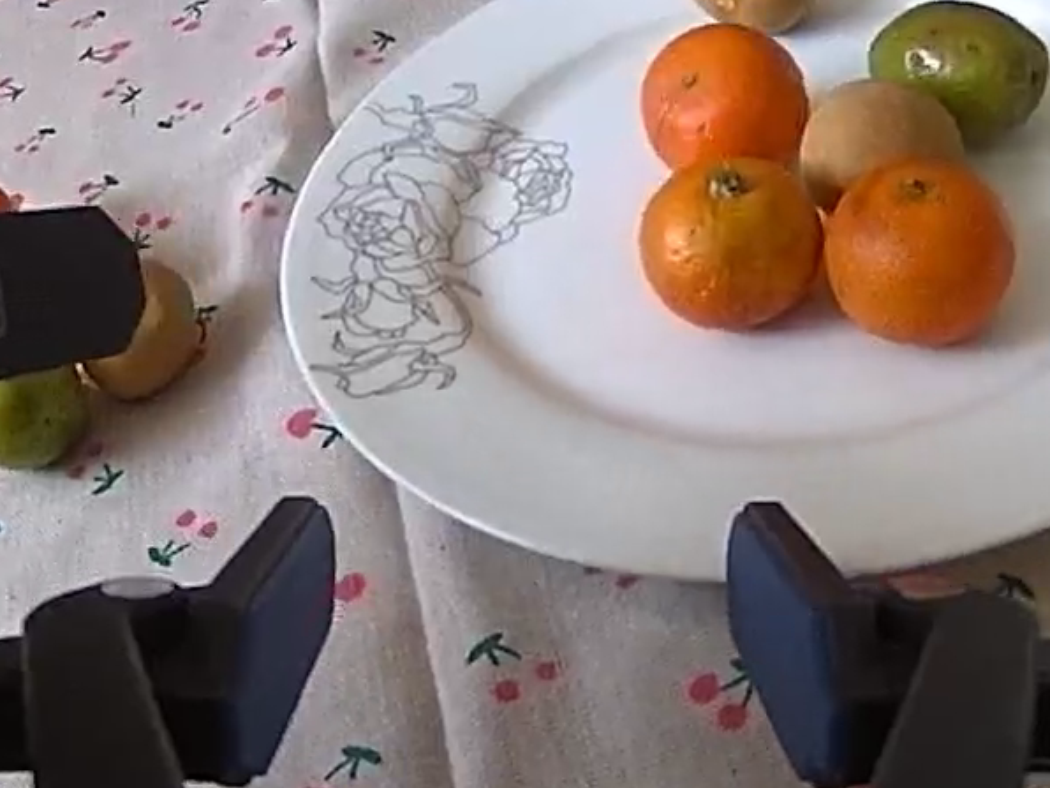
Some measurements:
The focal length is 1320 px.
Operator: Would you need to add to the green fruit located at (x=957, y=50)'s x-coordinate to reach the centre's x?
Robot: no
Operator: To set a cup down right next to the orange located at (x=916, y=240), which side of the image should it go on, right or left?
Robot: right
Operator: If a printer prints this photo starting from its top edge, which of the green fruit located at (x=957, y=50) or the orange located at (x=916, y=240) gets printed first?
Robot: the green fruit
